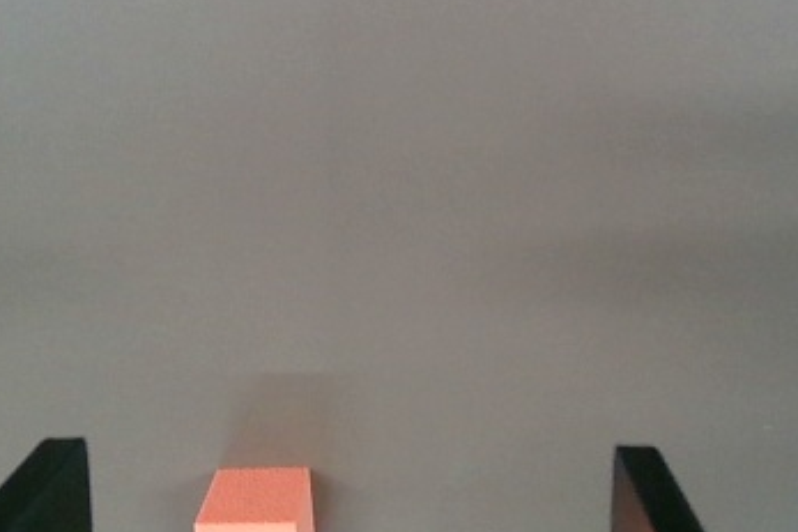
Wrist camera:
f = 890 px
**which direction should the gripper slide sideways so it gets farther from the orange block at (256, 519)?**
Right.

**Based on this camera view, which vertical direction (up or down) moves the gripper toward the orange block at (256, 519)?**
Down.

